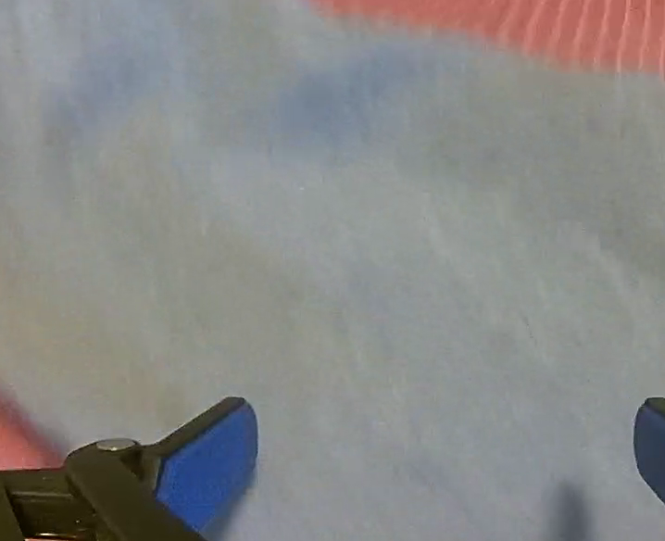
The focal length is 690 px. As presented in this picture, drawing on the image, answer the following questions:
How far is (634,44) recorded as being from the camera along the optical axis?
0.348 m

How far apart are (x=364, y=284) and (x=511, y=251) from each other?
1.98 inches

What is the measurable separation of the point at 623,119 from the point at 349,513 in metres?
0.181

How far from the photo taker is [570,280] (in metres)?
0.215

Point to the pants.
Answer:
(345, 203)

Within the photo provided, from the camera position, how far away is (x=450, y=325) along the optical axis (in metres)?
0.204

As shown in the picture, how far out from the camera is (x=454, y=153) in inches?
9.52

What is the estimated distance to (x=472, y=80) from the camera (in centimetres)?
25.5

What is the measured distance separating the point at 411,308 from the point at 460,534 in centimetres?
7.1

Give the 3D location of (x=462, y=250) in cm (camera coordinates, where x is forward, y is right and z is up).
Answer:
(22.0, 4.2, 0.6)

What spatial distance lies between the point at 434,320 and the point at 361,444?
0.045 meters

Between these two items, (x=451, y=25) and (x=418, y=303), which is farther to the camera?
(x=451, y=25)

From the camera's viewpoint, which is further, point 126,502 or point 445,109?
point 445,109

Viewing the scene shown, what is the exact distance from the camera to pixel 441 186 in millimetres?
235

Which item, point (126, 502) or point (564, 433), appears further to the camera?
point (564, 433)

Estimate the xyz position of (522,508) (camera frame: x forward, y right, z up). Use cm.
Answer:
(17.0, 4.9, -6.4)

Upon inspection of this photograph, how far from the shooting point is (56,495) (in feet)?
0.294

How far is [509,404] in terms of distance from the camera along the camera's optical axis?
190 mm
